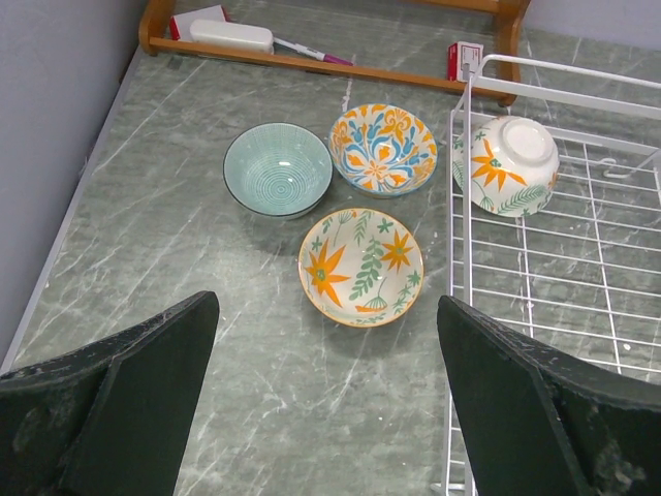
How far must the fingertips go to be at the cream flowered bowl located at [358, 257]? Answer in a sentence.
Measured from the fingertips, the cream flowered bowl located at [358, 257] is 11.4 inches away.
Hey, is the floral bowl located at [382, 147] within 30 inches of your fingertips right now? Write 1 for yes and 0 for no.
1
How far apart are the jaw tips and the teal bowl located at [279, 165]? Answer in a sentence.
The gap from the gripper tips to the teal bowl located at [279, 165] is around 12.7 inches.
